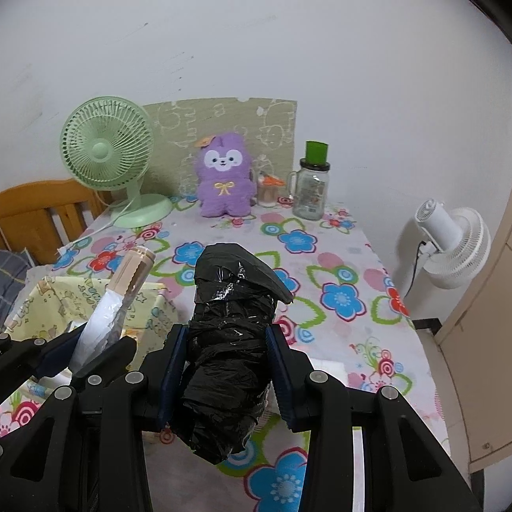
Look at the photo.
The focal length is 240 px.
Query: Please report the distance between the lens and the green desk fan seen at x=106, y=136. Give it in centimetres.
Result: 38.0
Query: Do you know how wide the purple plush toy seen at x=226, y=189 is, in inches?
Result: 4.8
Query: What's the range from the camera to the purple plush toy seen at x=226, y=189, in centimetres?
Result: 53.9
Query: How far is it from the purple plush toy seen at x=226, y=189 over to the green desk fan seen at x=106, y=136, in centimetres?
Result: 29.4
